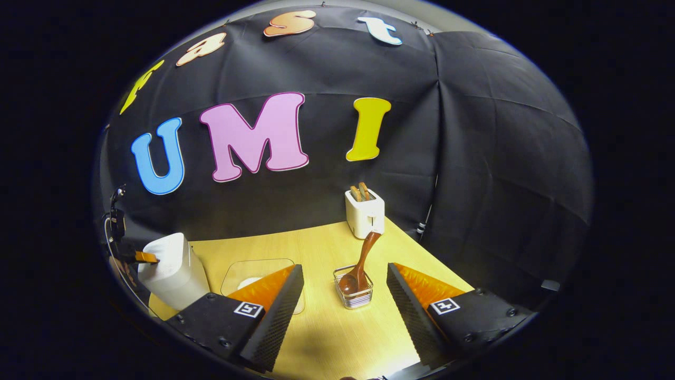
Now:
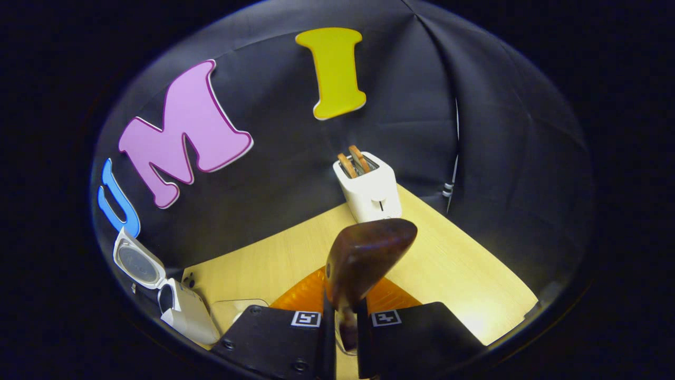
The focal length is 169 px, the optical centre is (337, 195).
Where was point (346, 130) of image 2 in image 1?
[359, 172]
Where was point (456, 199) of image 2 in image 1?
[426, 235]
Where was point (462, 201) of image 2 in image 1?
[430, 237]
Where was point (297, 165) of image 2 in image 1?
[324, 186]
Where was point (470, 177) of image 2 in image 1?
[438, 217]
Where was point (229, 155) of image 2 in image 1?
[290, 165]
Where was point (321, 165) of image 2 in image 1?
[337, 191]
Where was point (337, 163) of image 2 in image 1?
[349, 192]
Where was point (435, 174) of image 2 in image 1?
[414, 215]
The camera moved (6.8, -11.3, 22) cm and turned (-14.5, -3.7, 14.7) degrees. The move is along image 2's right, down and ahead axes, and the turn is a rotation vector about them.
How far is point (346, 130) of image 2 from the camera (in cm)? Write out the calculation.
In image 1: (359, 172)
Lens distortion: too large to triangulate
Depth by eye ≈ 45.2 cm
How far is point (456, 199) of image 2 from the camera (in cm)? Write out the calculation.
In image 1: (426, 235)
Lens distortion: too large to triangulate
Depth by eye ≈ 54.3 cm
